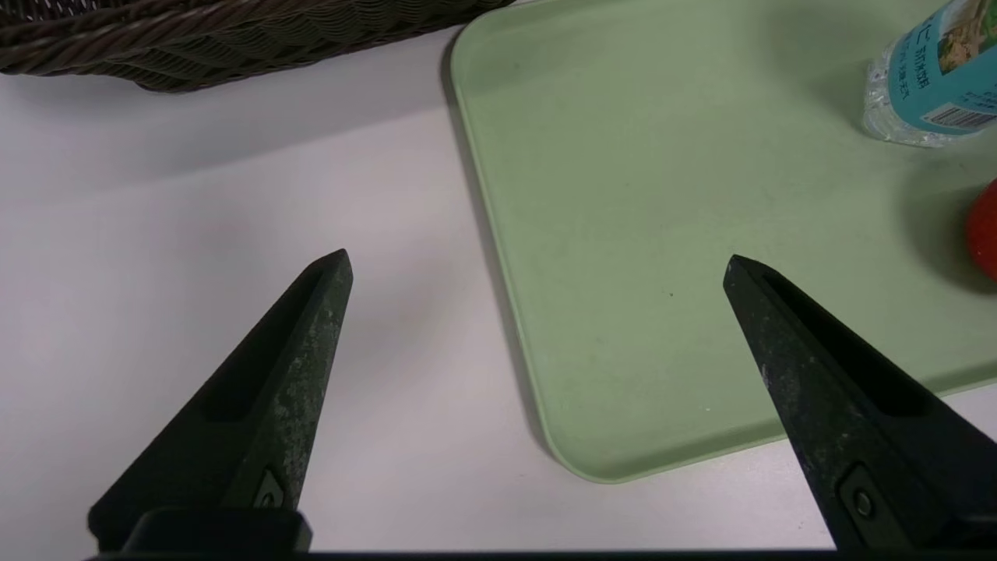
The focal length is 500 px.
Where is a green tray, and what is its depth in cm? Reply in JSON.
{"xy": [673, 150], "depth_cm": 28.6}
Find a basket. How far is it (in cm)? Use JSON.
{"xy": [119, 44], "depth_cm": 19.4}
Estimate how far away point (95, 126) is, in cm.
29.4
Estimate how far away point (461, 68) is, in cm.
29.1
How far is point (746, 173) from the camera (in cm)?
28.4
